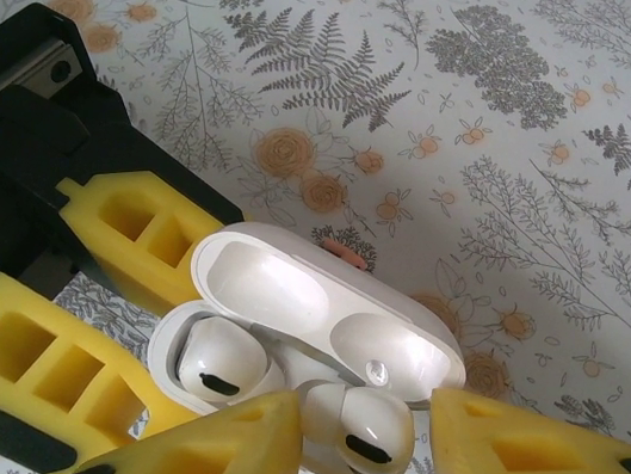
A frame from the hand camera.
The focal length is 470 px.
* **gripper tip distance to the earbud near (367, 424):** 0.5 cm
